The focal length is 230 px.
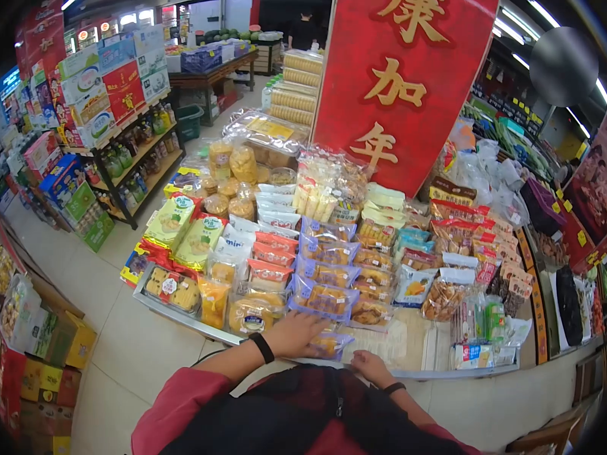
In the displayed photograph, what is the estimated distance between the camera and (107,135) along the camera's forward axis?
3.244 feet

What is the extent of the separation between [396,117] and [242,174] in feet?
1.878

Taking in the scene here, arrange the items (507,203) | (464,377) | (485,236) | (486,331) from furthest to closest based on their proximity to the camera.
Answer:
(507,203) → (485,236) → (486,331) → (464,377)

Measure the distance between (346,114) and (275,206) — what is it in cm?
39.9

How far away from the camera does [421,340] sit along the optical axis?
68.4cm

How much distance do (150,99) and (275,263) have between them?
5.182ft

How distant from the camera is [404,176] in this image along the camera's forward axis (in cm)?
83.8

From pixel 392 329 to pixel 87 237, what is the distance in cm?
203.7

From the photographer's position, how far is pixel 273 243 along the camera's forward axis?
0.719 m

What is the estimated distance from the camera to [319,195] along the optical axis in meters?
0.759

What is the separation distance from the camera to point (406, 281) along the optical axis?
728 mm

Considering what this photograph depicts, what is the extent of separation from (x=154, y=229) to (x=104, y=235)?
1341 millimetres

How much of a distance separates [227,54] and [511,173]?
3091mm

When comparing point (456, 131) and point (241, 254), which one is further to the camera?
point (456, 131)

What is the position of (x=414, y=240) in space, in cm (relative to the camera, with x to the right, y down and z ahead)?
(41.0, 4.9, 79.0)

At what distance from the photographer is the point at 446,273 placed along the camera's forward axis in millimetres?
679

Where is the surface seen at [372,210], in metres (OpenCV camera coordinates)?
(0.248, -0.060, 0.812)

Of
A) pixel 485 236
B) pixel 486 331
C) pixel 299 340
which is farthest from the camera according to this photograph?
pixel 485 236

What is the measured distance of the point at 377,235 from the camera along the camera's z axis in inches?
33.05

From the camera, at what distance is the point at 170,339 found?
3.458ft

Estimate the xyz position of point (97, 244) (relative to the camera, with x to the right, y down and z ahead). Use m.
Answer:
(-1.616, 0.146, 1.294)

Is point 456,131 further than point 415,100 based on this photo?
Yes
